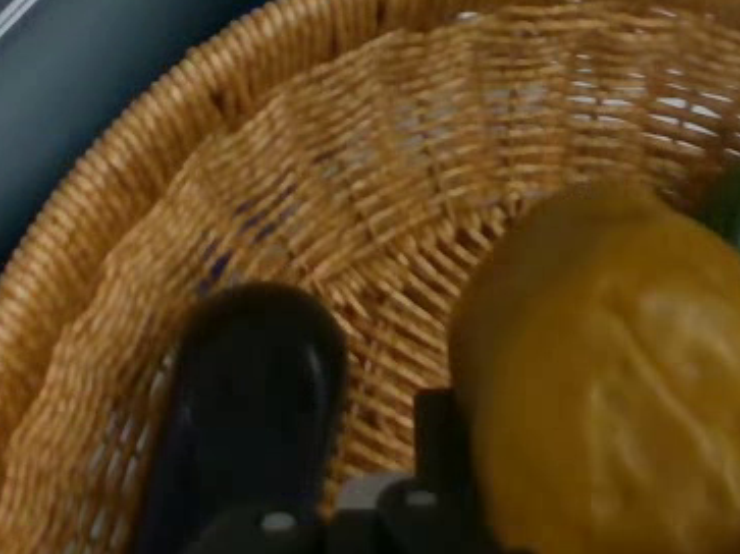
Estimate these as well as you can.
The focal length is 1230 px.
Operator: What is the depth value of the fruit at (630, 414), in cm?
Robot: 14.7
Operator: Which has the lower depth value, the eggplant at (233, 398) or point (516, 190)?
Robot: eggplant at (233, 398)
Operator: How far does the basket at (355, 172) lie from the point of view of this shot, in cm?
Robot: 28.1
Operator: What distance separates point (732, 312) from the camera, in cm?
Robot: 15.3
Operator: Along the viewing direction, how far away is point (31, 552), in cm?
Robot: 25.3
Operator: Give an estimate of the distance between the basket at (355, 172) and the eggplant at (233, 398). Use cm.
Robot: 6.3
